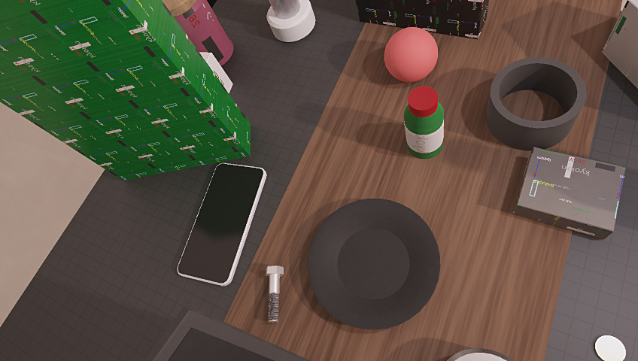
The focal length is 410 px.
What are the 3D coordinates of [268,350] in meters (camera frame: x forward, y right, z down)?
(0.309, -0.038, 0.127)

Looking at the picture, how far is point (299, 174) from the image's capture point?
52.8 centimetres

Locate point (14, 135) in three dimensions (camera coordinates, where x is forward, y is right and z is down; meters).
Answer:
(2.142, -1.584, -0.233)

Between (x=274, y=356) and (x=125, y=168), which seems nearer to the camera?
(x=274, y=356)

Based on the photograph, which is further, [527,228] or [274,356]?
[527,228]

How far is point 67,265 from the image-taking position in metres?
0.558

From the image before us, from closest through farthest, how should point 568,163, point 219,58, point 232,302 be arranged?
point 568,163 < point 232,302 < point 219,58

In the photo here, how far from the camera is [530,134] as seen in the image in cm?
43.8

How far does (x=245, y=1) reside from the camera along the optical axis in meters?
0.702

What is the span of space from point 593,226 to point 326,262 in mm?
267

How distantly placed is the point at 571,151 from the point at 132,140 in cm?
51.0

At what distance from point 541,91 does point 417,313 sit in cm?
30.1

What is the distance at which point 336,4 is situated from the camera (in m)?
0.644

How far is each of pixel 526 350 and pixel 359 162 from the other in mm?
264

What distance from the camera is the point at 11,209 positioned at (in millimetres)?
1919

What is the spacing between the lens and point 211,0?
1510mm

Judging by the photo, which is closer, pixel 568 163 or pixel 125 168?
pixel 568 163

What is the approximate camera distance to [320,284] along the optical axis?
1.460ft

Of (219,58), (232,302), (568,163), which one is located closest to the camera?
(568,163)

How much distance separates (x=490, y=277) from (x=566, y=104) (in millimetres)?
217

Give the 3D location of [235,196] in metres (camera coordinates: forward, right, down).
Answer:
(0.528, -0.108, 0.021)

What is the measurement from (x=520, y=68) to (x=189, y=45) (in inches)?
14.40

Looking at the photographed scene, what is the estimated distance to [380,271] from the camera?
1.461ft
